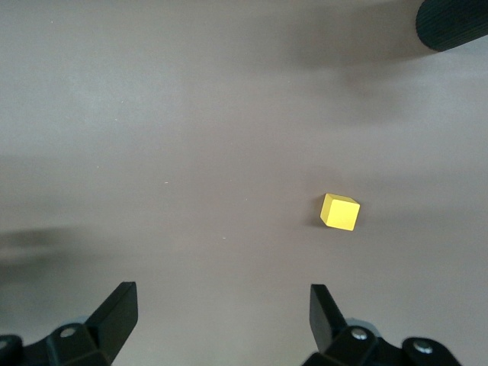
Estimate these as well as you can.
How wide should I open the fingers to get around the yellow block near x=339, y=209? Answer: 5.8 cm.
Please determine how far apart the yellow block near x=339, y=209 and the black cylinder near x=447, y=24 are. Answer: 31.2 cm.
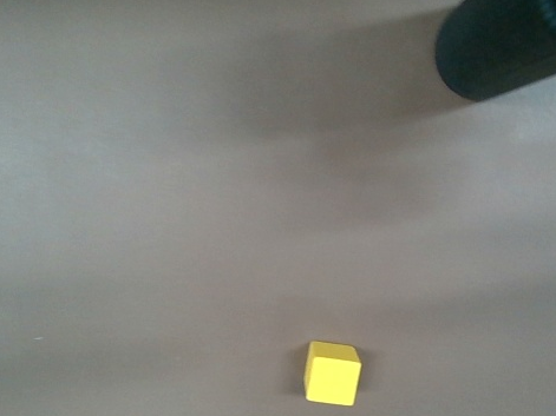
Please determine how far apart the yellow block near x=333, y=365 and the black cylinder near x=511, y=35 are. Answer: 32.3 cm.
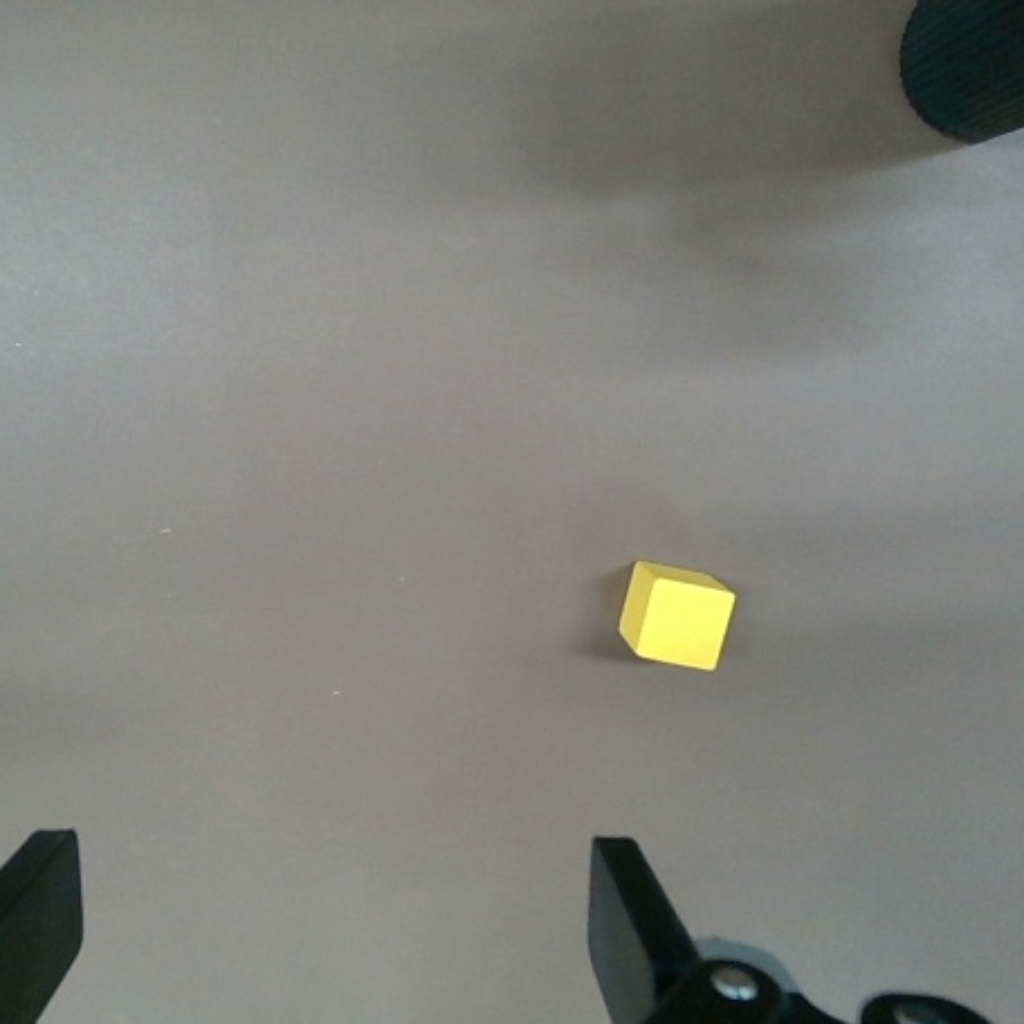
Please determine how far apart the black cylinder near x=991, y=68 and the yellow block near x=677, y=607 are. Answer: 31.1 cm.
